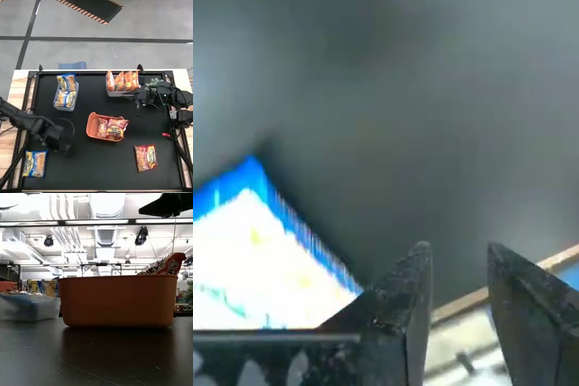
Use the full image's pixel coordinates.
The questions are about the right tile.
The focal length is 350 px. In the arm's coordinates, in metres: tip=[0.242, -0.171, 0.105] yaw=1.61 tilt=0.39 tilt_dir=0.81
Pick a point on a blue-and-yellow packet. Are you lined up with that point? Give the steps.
Blue-and-yellow packet: pixel (222, 257)
Where the gripper would land: (394, 121)
Offset right in the image ~ -0.101 m
Offset up in the image ~ -0.051 m
Image right, in the arm's axes = (cos(yaw), sin(yaw)) = (cos(1.61), sin(1.61)) = (-0.039, 0.999)
Image up, in the arm's axes = (-sin(yaw), cos(yaw)) = (-0.999, -0.039)
Move = offset right * image right + offset up * image up = -0.101 * (-0.039, 0.999) + (-0.051) * (-0.999, -0.039) = (0.055, -0.099) m
Target = tip + move = (0.242, -0.171) + (0.055, -0.099) = (0.297, -0.270) m
Distance to move = sqrt(0.055**2 + (-0.099)**2) = 0.113 m
Lined up (within 0.02 m)? 0.113 >= 0.02, so no
